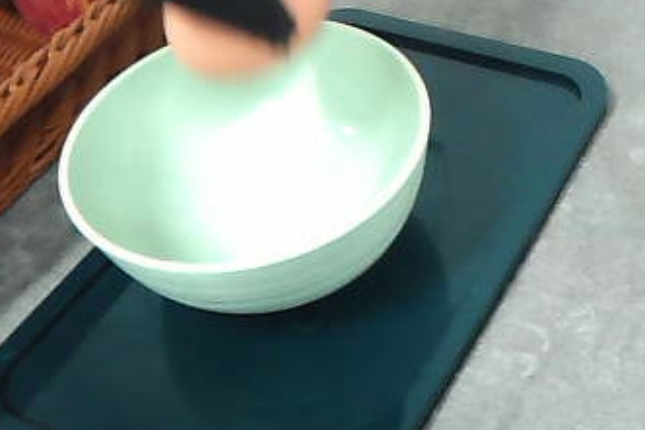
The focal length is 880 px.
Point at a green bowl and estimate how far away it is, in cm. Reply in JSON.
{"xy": [241, 195], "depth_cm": 36.5}
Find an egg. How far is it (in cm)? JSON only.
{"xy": [216, 49], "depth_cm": 28.9}
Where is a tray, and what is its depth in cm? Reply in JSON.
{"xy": [195, 419], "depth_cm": 31.5}
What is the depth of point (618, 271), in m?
0.340
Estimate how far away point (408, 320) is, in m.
0.332
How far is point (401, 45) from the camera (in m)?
0.434
